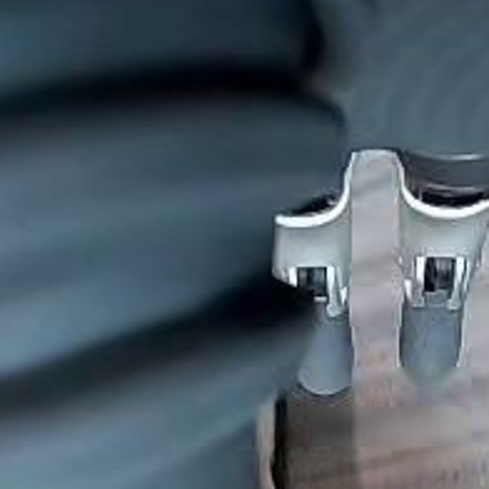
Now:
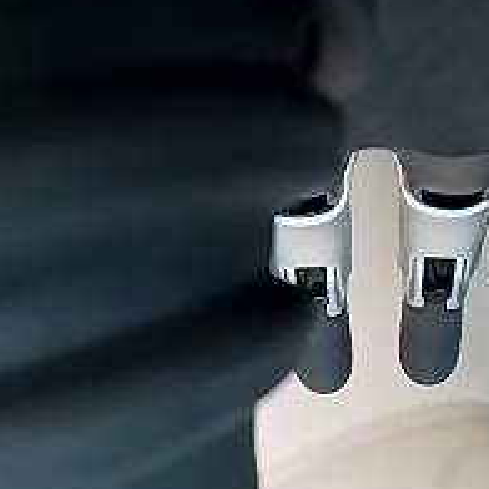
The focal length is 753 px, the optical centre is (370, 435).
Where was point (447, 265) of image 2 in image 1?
on the gripper
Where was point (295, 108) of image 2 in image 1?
on the gripper
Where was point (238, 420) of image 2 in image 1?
on the gripper
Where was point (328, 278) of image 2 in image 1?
on the gripper
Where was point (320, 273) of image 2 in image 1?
on the gripper
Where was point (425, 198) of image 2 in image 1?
on the gripper
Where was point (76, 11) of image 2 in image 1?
on the gripper
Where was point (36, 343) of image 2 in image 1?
on the gripper
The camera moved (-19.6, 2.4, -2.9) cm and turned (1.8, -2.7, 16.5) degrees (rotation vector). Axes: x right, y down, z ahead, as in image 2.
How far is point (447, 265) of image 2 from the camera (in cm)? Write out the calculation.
In image 1: it moves with the camera, so can't triangulate
Estimated depth ≈ 16.0 cm
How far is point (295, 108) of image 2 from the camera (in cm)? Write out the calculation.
In image 1: it moves with the camera, so can't triangulate
Estimated depth ≈ 5.8 cm
